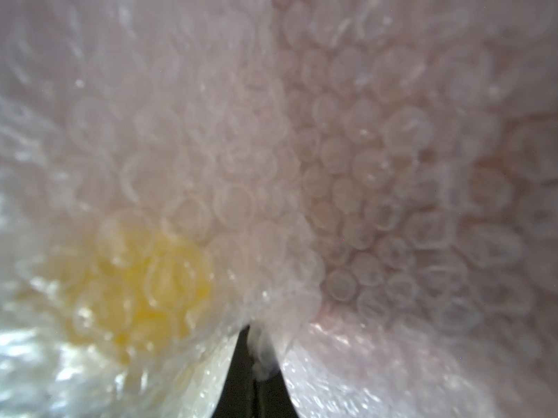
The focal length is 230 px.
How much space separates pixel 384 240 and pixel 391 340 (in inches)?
1.38

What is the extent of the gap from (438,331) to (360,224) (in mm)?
39

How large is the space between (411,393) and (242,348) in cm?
6.1

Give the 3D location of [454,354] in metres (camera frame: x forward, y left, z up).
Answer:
(0.078, -0.053, -0.042)

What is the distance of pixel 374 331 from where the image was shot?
86mm

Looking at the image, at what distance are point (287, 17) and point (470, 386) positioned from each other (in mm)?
114

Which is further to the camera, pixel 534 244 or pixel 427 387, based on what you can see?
pixel 427 387

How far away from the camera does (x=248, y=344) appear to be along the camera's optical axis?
0.087 meters

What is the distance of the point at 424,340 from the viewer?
0.262 ft

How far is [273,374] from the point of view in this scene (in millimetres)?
75

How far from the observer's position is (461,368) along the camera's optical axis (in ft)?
0.256

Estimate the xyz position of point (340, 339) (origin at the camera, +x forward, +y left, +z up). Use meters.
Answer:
(0.093, -0.023, -0.047)

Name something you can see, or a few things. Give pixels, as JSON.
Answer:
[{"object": "yellow glass", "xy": [141, 286]}, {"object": "bubble wrap", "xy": [366, 180]}]

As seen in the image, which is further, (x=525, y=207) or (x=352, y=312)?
(x=352, y=312)

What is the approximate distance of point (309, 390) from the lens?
113mm

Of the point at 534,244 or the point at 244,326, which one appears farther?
the point at 244,326

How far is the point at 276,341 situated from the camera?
0.311 ft

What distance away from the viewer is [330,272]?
85 mm
